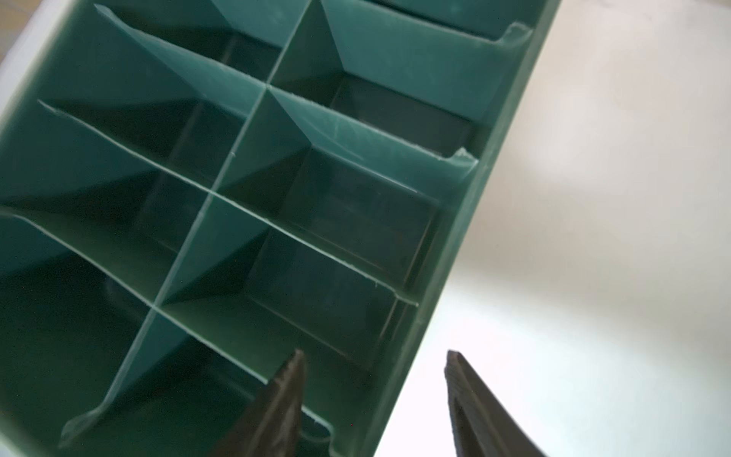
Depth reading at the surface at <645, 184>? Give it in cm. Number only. 16.7
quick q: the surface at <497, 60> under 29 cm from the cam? yes
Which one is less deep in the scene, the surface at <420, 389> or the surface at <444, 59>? surface at <444, 59>
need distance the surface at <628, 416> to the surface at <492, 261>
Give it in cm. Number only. 11.0
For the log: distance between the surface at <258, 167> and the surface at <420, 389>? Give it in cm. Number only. 16.5
